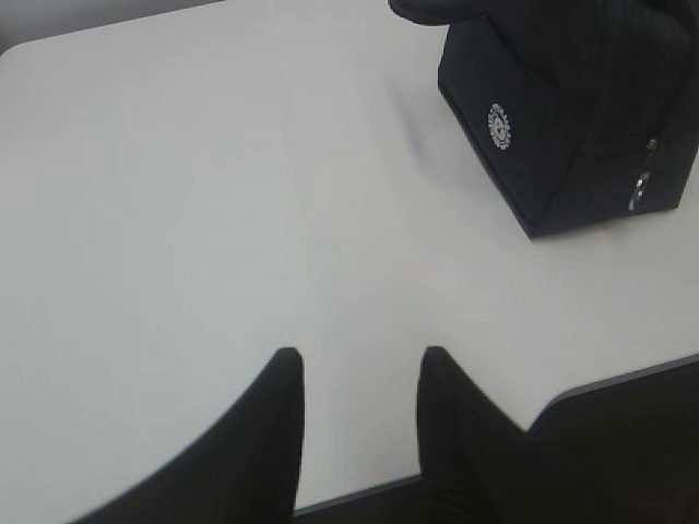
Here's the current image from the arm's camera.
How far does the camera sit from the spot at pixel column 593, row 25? The depth is 30.2 centimeters.
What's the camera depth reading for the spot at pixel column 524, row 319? That's 38.1 centimeters.
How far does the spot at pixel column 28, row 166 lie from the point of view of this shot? Around 49.9 centimeters.
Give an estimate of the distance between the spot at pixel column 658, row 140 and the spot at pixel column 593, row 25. It comes to 9.8 centimeters.
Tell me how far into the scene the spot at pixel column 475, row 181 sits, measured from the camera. It's about 46.3 centimeters away.
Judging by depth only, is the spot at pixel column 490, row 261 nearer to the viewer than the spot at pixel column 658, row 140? no
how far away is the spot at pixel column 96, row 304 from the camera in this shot Around 40.5 centimeters.
